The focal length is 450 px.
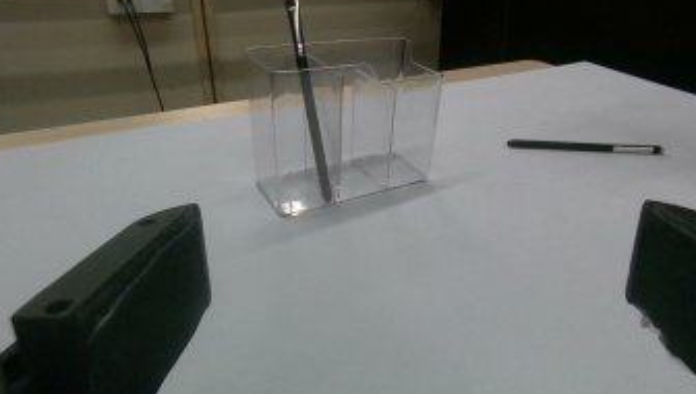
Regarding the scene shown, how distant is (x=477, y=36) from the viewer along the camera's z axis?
59.14 inches

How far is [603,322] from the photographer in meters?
0.234

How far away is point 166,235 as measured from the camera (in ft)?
0.272

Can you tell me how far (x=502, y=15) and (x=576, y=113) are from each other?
1158mm

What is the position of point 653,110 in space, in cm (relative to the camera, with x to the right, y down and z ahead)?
(37.0, -10.4, 51.8)

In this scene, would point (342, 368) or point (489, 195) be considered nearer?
point (342, 368)

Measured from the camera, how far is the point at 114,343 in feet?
0.219

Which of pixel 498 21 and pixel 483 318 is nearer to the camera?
pixel 483 318

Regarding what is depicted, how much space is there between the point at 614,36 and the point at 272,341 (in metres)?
1.279

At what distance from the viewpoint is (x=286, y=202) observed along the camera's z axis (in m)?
0.307

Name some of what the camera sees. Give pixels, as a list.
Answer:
- clear box [349,119]

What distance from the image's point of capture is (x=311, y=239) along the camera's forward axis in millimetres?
292

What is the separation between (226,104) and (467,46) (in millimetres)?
1182

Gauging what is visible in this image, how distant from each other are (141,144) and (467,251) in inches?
11.49

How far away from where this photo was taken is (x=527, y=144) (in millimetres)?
417

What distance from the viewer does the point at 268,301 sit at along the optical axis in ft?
0.802

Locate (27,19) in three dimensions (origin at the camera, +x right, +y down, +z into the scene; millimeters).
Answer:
(-823, -457, 1194)
